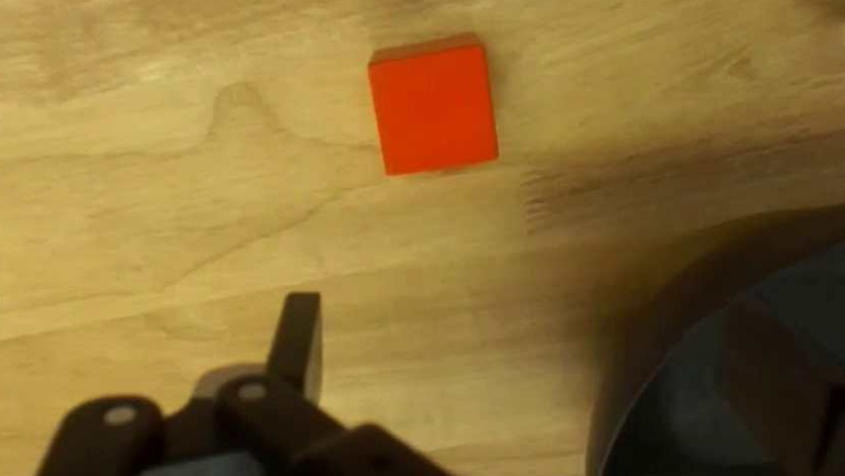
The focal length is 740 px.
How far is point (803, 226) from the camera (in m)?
0.206
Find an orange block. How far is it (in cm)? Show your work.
Location: (430, 88)
Opposite edges: (423, 43), (444, 168)
Size in the image = √((444 − 423)² + (168 − 43)²) = 127 px
Real size ≈ 3.5 cm
Depth = focal length × real size / size in the image = 740 × 3.5 / 127 = 20.4 cm
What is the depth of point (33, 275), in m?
0.260
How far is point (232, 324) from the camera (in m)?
0.263
